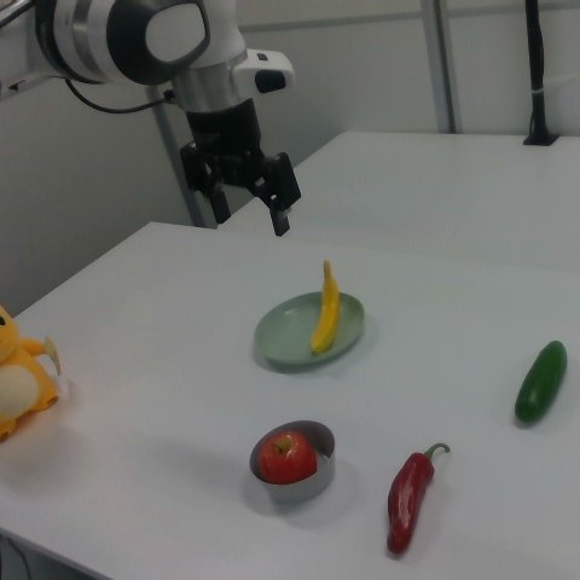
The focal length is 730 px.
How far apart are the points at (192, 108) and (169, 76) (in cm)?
8.1
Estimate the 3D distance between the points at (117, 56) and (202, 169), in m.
0.255
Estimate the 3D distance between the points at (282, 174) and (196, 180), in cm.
13.0
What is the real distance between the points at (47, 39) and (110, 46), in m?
0.084
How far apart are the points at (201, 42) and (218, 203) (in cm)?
24.9
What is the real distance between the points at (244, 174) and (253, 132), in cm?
5.1
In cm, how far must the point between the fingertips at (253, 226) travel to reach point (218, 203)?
5.2
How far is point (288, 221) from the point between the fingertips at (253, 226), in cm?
5.7
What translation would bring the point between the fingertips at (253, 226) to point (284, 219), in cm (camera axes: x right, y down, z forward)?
4.5, -0.5, -4.0
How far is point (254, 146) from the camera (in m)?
0.829
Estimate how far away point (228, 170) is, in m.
0.859
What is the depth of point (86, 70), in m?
0.691
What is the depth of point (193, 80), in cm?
75.8
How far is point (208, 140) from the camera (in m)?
0.808
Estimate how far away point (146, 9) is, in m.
0.650
